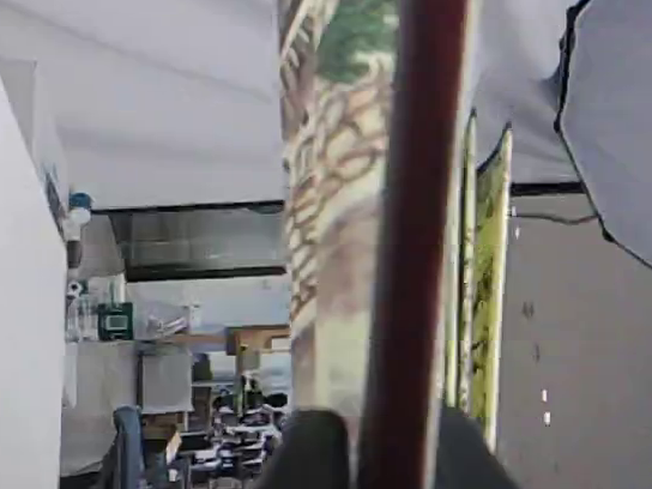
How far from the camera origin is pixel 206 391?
7541mm

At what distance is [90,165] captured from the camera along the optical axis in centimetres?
227.0

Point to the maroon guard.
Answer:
[415,162]

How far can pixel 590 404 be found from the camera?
5.584 m

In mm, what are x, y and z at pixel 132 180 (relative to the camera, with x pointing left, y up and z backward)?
(421, 140, -2360)

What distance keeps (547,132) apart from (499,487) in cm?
227.9

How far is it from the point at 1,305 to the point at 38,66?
1.314 metres

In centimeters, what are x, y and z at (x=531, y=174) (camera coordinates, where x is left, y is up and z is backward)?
(-48.0, 16.4, -250.5)

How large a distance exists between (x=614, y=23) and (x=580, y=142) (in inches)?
9.99

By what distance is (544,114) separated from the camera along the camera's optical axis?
2257 mm

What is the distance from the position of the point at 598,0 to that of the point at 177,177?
96.2cm

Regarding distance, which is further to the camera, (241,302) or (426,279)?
(241,302)

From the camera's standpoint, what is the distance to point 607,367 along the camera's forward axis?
17.931ft

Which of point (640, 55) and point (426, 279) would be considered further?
point (640, 55)

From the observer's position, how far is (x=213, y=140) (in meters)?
2.227

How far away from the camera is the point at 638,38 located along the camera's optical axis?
211.0 cm

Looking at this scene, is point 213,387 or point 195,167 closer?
point 195,167

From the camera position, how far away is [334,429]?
112mm
